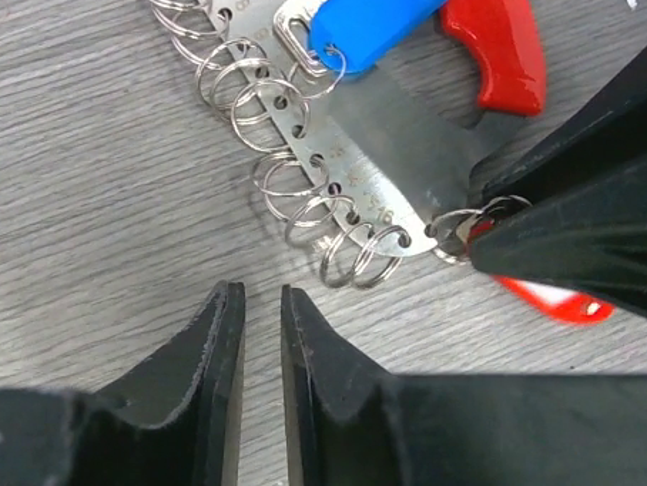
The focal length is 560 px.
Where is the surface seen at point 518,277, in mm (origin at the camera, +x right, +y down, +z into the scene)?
(55, 10, 164)

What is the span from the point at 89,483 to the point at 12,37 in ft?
0.512

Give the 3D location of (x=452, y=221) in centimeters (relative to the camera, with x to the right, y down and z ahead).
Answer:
(3.9, -0.7, 17.6)

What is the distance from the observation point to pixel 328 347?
10.0 cm

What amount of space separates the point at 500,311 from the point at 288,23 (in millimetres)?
111

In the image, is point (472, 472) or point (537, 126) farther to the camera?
point (537, 126)

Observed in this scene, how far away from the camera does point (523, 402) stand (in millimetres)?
35

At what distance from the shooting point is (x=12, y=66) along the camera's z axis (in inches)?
5.94

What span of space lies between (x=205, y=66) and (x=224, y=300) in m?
0.073

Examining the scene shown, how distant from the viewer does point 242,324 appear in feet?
0.435

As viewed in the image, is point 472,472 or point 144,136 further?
point 144,136

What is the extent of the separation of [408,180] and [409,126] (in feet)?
0.054

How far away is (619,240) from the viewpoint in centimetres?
13.1

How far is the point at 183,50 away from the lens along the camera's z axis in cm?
16.0

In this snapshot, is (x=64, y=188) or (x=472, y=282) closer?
(x=64, y=188)

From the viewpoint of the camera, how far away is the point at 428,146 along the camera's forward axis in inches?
6.85

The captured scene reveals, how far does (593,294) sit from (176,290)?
116 millimetres

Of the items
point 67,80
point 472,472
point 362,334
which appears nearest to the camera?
point 472,472

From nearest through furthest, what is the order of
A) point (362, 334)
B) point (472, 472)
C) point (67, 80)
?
point (472, 472) → point (67, 80) → point (362, 334)

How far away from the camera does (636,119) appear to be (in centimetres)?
12.8

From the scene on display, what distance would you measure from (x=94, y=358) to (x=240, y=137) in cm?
7.8

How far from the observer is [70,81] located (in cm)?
15.4

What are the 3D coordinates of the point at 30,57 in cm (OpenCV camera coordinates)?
(-8.4, -5.3, 15.2)
